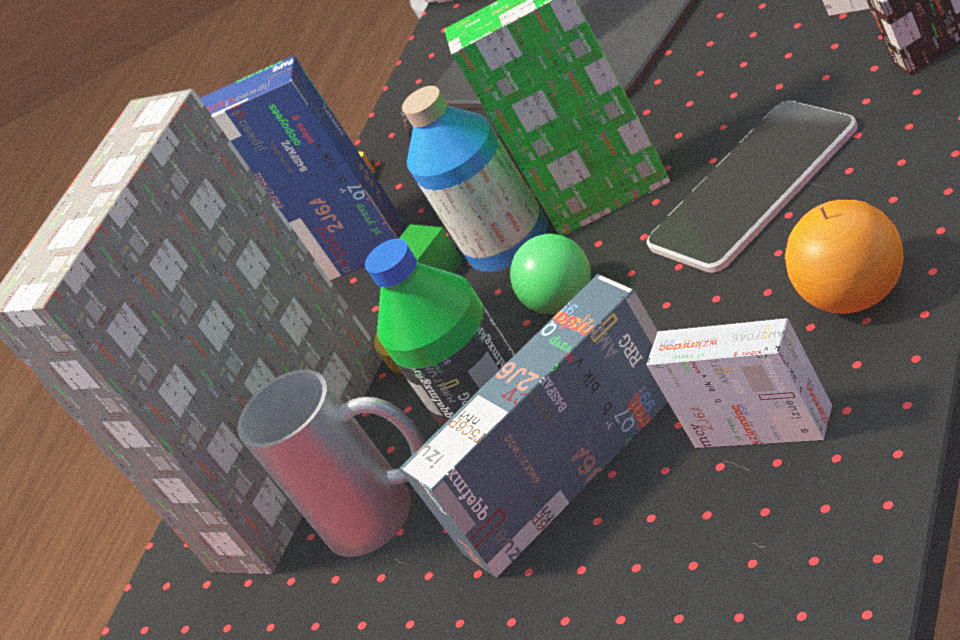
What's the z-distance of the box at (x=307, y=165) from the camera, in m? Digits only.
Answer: 1.351
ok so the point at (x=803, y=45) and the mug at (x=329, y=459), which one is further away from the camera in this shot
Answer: point at (x=803, y=45)
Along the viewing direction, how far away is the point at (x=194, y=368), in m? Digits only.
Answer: 1.146
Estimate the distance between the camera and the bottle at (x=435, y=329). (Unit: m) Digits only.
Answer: 1.097
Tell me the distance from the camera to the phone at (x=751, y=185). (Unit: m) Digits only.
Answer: 1.241
